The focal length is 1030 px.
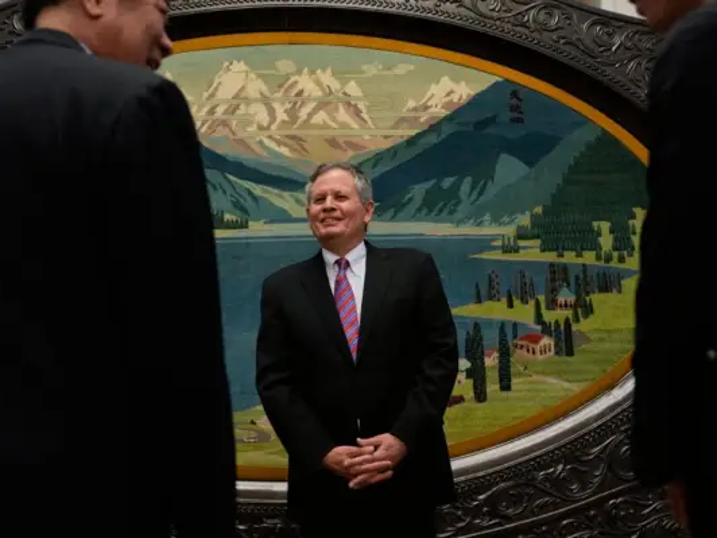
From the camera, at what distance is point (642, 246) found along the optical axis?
4.66 ft

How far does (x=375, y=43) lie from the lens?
12.1 ft

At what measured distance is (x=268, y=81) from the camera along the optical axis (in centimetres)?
371

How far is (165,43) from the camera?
1462 mm

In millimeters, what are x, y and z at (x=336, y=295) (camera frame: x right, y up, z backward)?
(-62, -75, -2865)

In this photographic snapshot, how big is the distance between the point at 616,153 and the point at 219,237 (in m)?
1.46

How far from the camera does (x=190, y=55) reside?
371 centimetres

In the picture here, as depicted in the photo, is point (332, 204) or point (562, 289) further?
point (562, 289)

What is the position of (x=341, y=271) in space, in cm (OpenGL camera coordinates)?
(-5, -1, -289)

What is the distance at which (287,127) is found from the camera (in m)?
3.74

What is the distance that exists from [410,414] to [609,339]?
1.25 metres

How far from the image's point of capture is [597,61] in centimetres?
364

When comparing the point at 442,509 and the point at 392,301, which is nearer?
the point at 392,301

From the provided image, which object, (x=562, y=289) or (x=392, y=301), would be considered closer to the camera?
(x=392, y=301)

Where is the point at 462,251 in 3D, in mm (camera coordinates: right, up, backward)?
(377, 63, -3730)

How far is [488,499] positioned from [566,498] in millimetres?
264

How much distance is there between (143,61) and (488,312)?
243cm

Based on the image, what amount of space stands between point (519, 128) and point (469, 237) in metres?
0.43

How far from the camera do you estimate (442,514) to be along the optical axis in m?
3.47

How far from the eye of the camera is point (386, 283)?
9.29ft

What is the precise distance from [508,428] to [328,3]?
63.5 inches
